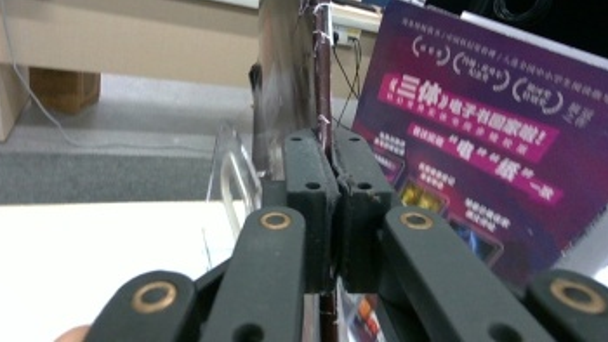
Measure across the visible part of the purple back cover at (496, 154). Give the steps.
Real size ~ 12.4 cm
Edge pixels: (471, 227), (534, 45)
Size in the image = sqrt((534 - 471)**2 + (227 - 45)**2) = 193 px
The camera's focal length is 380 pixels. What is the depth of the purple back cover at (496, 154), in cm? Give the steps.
Distance = focal length * real size / size in the image = 380 * 12.4 / 193 = 24.4 cm
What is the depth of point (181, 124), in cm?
190.3
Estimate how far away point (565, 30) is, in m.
1.16
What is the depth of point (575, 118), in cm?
21.4
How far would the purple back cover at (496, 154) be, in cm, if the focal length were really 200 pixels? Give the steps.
Distance = focal length * real size / size in the image = 200 * 12.4 / 193 = 12.8 cm
